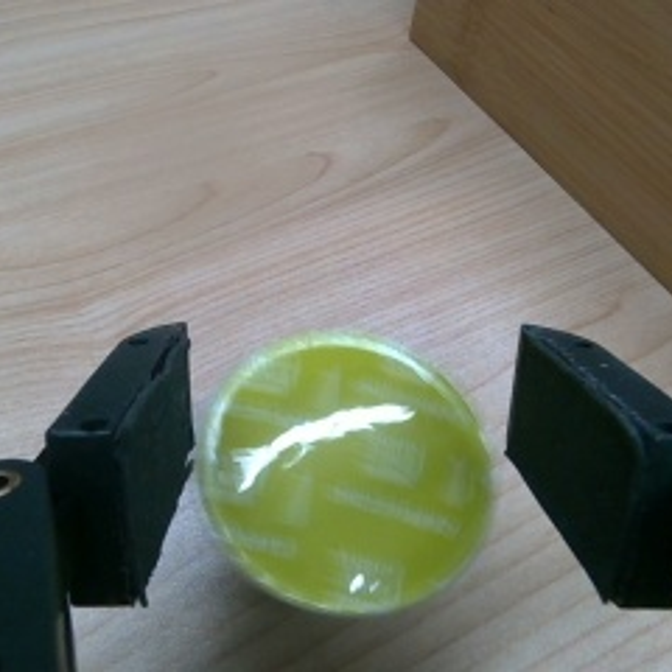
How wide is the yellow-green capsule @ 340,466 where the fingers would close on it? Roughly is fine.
approx. 4 centimeters

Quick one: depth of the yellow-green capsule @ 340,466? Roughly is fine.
approx. 9 centimeters

